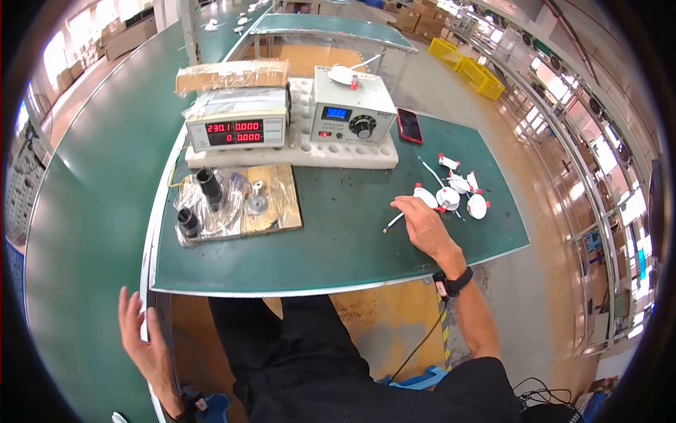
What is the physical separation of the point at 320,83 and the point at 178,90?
14.84 inches

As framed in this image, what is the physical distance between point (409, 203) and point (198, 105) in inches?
19.58

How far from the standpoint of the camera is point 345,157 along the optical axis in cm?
51.6

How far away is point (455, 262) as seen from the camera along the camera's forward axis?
36.9 cm

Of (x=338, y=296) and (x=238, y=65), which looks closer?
(x=238, y=65)

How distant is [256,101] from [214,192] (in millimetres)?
207

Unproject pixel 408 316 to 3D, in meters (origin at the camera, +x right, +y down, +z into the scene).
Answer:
(0.433, 0.646, 1.133)

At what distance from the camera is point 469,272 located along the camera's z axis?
0.361m

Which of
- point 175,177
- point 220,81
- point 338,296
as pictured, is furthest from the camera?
point 338,296

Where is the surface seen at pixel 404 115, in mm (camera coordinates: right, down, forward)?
(249, -338, 706)

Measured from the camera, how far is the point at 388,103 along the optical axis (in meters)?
0.462

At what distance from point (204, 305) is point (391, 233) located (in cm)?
53.7

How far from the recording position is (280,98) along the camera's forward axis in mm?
407

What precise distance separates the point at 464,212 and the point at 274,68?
632 millimetres

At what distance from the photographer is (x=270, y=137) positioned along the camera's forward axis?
1.386ft

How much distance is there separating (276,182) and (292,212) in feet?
0.271

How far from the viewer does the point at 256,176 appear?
1.542ft

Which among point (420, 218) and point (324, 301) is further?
point (324, 301)

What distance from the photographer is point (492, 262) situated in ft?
4.753

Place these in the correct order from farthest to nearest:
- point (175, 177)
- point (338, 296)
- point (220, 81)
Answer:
point (338, 296), point (175, 177), point (220, 81)

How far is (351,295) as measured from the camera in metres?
1.130

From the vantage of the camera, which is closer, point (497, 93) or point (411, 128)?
point (411, 128)

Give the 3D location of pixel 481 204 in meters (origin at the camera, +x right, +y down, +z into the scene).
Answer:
(0.441, -0.014, 0.550)
